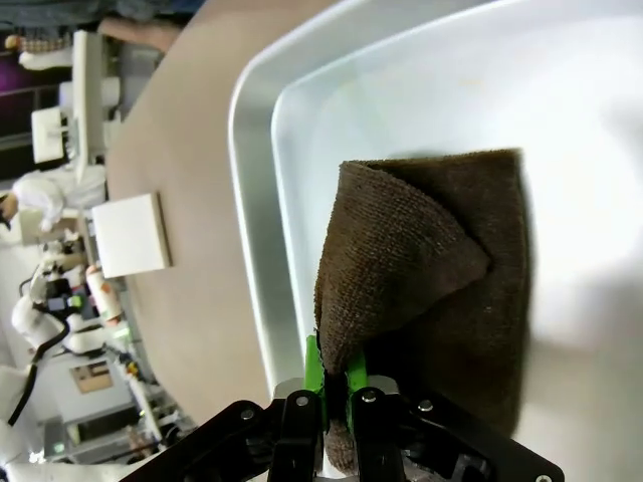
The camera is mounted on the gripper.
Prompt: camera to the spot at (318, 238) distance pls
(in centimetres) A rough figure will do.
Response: 22 cm

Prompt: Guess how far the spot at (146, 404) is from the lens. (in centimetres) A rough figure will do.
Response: 203 cm

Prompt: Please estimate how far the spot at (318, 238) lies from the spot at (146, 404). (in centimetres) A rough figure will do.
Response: 236 cm

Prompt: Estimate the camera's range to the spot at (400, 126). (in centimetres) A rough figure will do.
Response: 16 cm

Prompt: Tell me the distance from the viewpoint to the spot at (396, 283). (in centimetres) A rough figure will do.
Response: 12 cm

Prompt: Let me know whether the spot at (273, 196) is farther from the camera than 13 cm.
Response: yes

